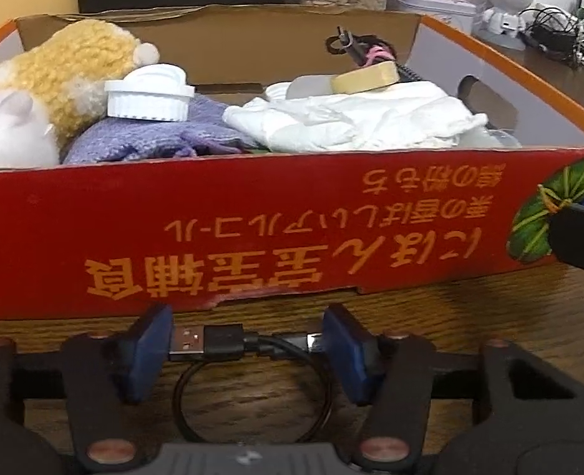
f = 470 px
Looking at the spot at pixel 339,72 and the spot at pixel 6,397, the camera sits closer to the spot at pixel 6,397.
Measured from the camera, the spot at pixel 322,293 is 7.5 in away.
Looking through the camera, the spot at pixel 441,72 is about 12.8 in away.
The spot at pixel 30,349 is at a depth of 6.0 in.
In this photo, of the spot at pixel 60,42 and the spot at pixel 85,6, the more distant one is the spot at pixel 85,6.
